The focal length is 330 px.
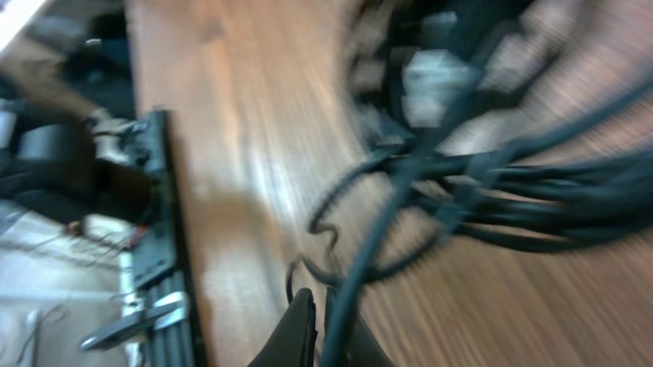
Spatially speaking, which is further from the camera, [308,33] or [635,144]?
[308,33]

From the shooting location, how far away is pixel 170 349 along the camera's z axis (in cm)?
30.4

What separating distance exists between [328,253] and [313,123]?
13.1cm

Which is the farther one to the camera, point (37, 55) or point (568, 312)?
point (37, 55)

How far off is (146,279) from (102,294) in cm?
151.3

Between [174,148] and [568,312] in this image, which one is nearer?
[568,312]

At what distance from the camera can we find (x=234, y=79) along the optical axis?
0.42 meters

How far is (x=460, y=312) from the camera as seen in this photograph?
220 millimetres

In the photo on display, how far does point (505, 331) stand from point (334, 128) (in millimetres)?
212

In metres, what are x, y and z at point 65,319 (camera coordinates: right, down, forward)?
(-1.266, 0.674, 1.611)

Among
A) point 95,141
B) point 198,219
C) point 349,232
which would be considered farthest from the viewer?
point 198,219

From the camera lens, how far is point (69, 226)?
31.3cm

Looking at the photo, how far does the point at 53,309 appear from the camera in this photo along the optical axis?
1.67 m

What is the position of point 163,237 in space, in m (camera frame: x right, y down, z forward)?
(-0.167, 0.057, 0.345)

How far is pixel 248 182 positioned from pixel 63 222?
6.82 inches

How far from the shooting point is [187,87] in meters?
0.47

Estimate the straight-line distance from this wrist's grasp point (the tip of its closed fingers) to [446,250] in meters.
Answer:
0.17

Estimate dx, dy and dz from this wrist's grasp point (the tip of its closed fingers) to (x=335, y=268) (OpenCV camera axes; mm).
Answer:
(10, 36, 178)

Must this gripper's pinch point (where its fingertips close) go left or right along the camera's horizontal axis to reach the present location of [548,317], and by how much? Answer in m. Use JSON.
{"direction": "right", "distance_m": 0.136}

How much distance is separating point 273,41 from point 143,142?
0.21 m

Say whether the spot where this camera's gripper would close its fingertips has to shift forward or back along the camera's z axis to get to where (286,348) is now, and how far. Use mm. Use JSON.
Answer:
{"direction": "back", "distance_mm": 34}

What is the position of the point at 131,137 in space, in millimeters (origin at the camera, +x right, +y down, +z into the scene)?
(-253, -60, 434)

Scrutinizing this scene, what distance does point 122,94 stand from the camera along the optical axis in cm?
185.1

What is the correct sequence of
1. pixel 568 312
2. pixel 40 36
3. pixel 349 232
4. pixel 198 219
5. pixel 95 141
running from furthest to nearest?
pixel 40 36, pixel 198 219, pixel 95 141, pixel 349 232, pixel 568 312

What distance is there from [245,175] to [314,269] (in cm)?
13.4

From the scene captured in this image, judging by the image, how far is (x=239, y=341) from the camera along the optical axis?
0.29 meters

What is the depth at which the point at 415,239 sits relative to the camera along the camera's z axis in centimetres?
24.9
